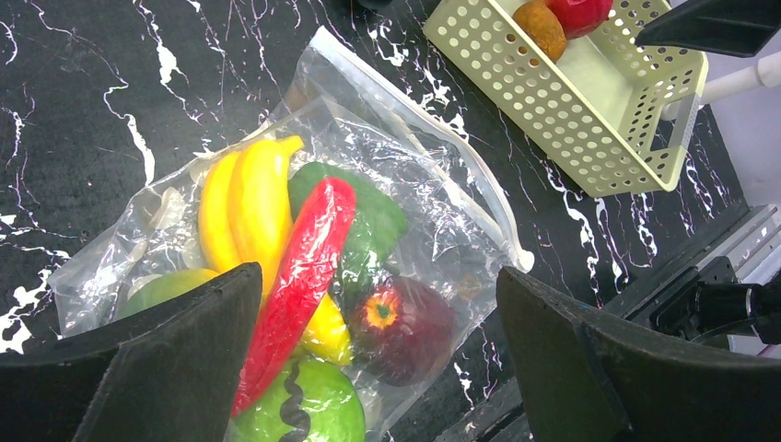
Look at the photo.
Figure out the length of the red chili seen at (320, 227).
0.130 m
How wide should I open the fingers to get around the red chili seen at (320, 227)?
0.026 m
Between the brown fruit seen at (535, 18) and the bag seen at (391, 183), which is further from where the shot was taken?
the brown fruit
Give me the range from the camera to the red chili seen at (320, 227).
0.222 m
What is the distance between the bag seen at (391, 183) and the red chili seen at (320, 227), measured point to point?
0.061 m
